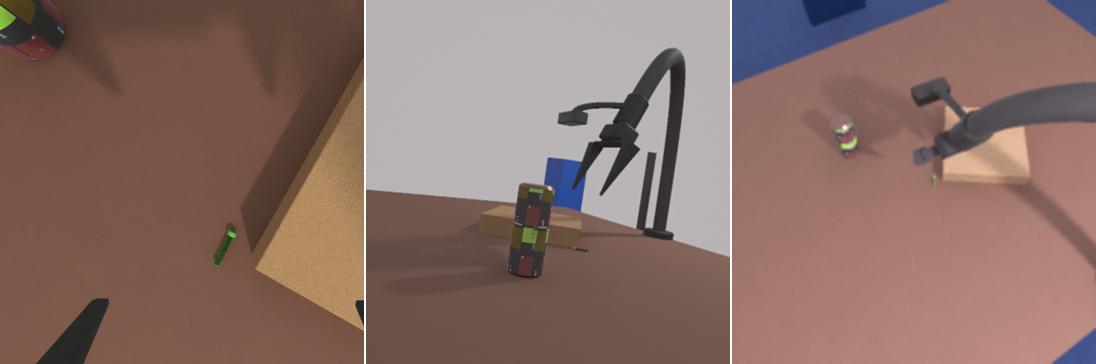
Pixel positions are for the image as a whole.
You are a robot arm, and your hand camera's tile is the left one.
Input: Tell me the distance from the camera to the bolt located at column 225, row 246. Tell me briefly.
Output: Around 24.1cm.
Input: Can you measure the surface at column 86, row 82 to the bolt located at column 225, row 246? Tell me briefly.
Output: The distance is about 18.5cm.
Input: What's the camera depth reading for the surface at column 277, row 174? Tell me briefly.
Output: That's 23.8cm.
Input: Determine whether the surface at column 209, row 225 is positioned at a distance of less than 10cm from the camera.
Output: no
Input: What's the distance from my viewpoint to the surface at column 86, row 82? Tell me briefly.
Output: Roughly 26.8cm from the viewpoint.
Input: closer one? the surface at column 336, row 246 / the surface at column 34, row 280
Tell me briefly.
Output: The surface at column 336, row 246 is closer.
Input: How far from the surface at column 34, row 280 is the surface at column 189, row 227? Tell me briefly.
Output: That's roughly 14.3cm.
